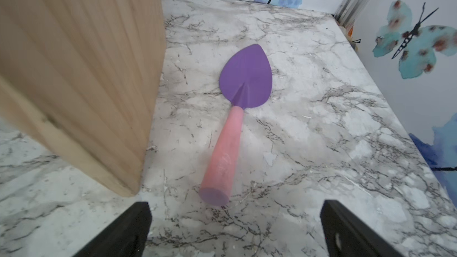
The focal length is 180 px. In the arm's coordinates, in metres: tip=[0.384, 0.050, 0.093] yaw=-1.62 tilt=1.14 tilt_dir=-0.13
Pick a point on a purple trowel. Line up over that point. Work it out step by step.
Purple trowel: at (244, 78)
Going straight down, the gripper lands at: (214, 233)
Gap right in the image ≈ 0.028 m
Gap up in the image ≈ 0.170 m
Image right, in the arm's axes = (cos(yaw), sin(yaw)) = (cos(-1.62), sin(-1.62)) = (-0.049, -0.999)
Image up, in the arm's axes = (-sin(yaw), cos(yaw)) = (0.999, -0.049)
Move = gap right × image right + gap up × image up = 0.028 × (-0.049, -0.999) + 0.170 × (0.999, -0.049) = (0.168, -0.036) m
Goal = tip + move = (0.384, 0.050) + (0.168, -0.036) = (0.552, 0.014) m
Distance to move = √(0.168² + (-0.036)²) = 0.172 m
Lined up before the move (within 0.02 m)? 0.172 ≥ 0.02, so no
